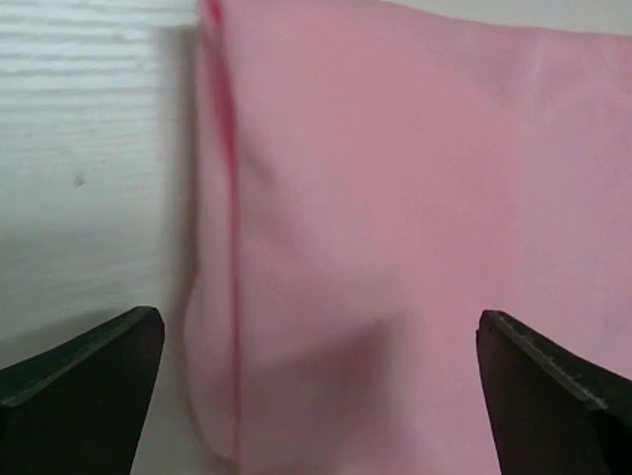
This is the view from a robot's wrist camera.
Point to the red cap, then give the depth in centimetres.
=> No red cap visible
how far between the spot at pixel (290, 236) and the fabric at (319, 340)
(in centimetres) Leave out the unit.
=> 3.4
In this picture, how far from the camera is the spot at pixel (258, 147)? (in centimetres) Leave out the unit.
=> 15.7
